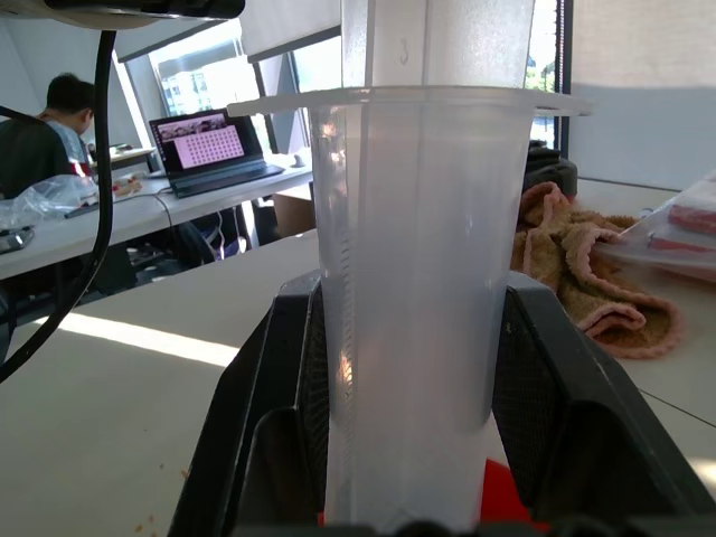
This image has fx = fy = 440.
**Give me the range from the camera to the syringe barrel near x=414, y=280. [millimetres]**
Somewhere near 70 mm.

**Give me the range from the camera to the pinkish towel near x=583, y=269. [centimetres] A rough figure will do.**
Maybe 36 cm.

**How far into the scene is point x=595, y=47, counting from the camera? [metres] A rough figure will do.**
0.82 m from the camera.

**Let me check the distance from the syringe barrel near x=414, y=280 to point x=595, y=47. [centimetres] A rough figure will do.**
The distance is about 97 cm.

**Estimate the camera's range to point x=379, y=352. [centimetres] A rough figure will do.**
The depth is 8 cm.

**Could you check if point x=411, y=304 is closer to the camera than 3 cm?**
no

